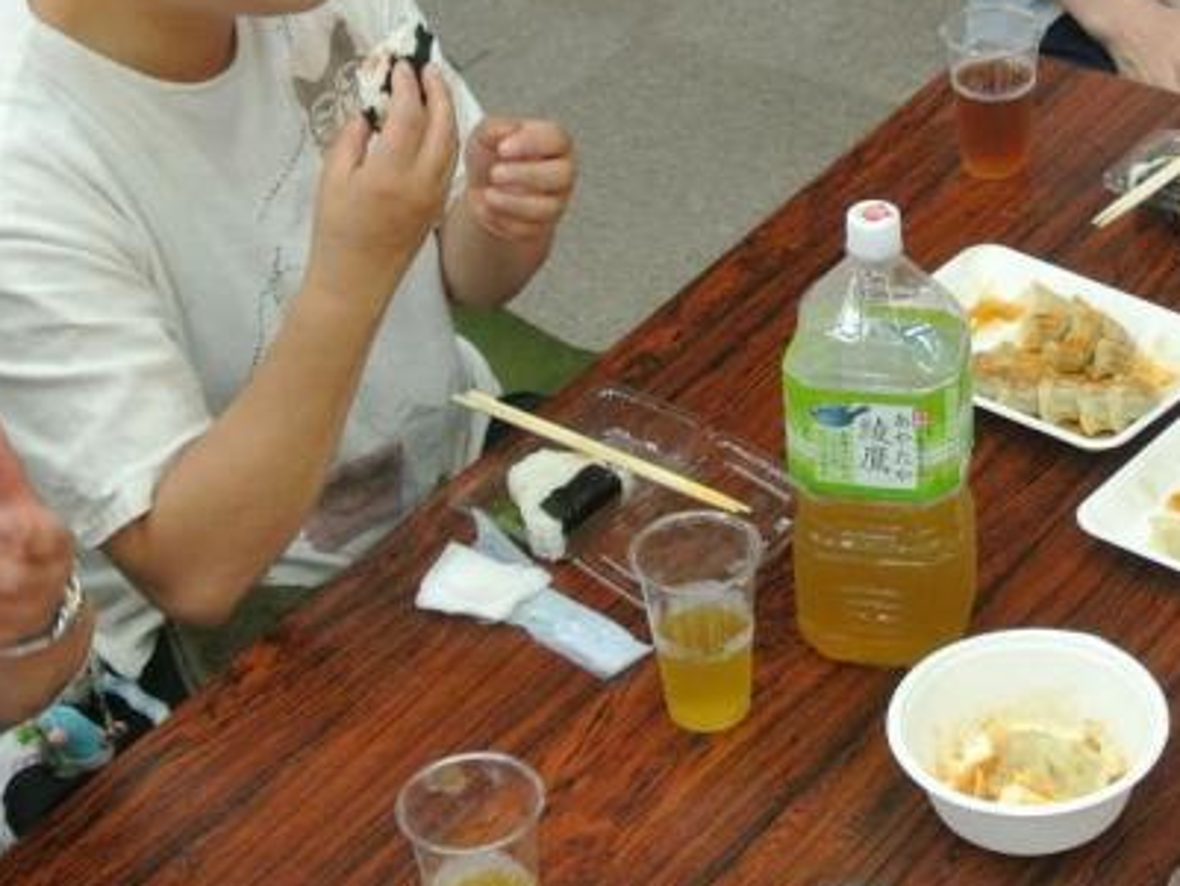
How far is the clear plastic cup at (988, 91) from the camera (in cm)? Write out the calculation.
Edge pixels: (994, 4), (982, 179)
Actual size ≈ 16.2 cm
Size in pixels = √((994 - 982)² + (179 - 4)²) = 175 px
Focal length ≈ 2770 px
Distance = focal length × actual size / size in pixels = 2770 × 16.2 / 175 = 256.4 cm
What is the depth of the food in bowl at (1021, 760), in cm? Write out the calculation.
Edge pixels: (938, 760), (1126, 760)
Actual size ≈ 12.6 cm
Size in pixels = 1126 - 938 = 188 px
Distance = focal length × actual size / size in pixels = 2770 × 12.6 / 188 = 185.6 cm
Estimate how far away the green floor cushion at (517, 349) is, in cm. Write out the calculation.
Edge pixels: (457, 314), (576, 377)
Actual size ≈ 14.7 cm
Size in pixels = √((576 - 457)² + (377 - 314)²) = 135 px
Distance = focal length × actual size / size in pixels = 2770 × 14.7 / 135 = 301.6 cm
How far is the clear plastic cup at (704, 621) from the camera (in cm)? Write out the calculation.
Edge pixels: (696, 509), (696, 735)
Actual size ≈ 15.6 cm
Size in pixels = 735 - 509 = 226 px
Distance = focal length × actual size / size in pixels = 2770 × 15.6 / 226 = 191.2 cm
